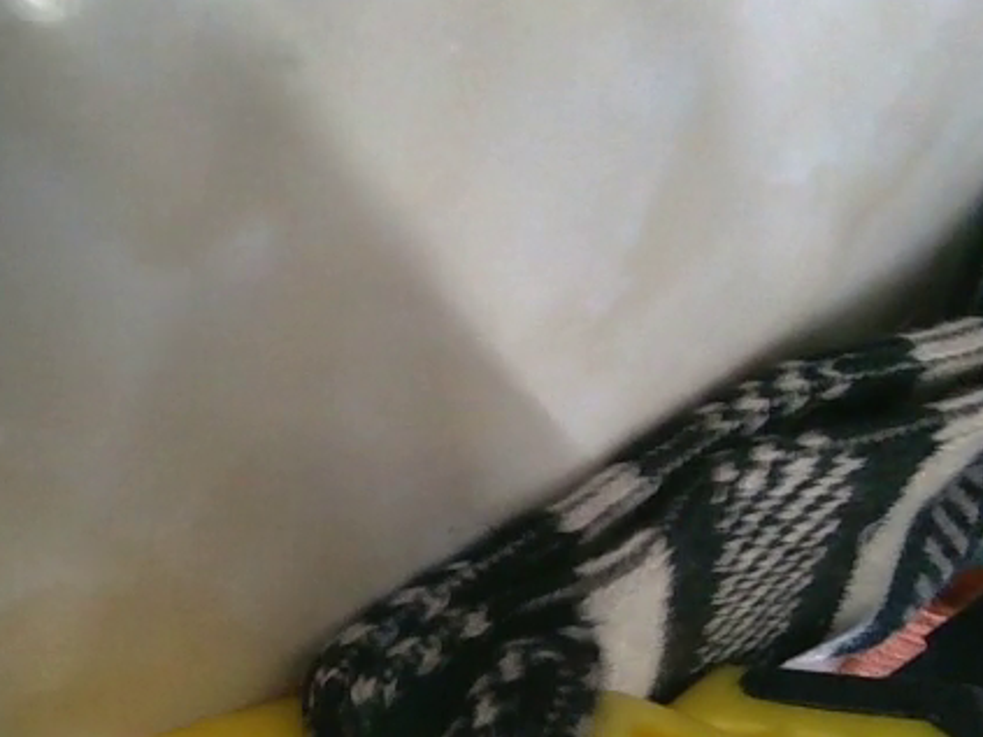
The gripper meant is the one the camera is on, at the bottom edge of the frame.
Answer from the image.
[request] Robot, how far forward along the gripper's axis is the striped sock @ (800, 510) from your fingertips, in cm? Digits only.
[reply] 1.9
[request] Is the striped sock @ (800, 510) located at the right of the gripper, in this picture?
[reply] yep
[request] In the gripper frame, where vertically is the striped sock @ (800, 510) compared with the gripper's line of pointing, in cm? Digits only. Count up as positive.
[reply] +1.5
